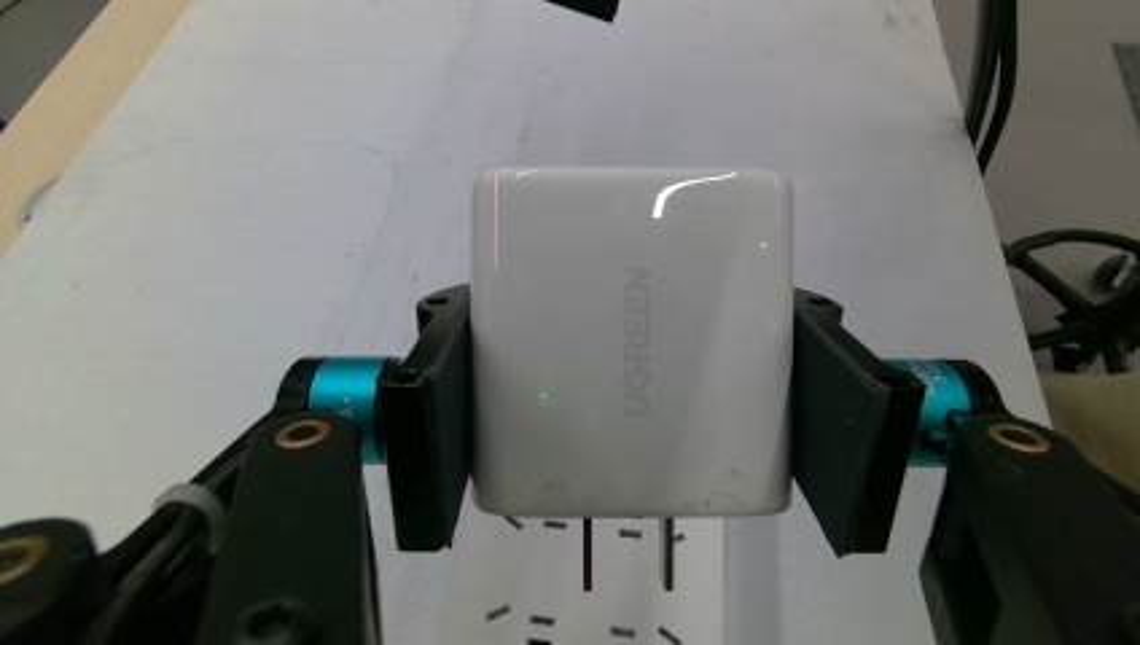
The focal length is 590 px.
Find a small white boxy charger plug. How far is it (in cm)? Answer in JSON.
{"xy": [630, 283], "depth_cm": 8.6}
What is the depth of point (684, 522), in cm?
19.5
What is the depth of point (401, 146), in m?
0.328
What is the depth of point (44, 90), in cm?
38.7
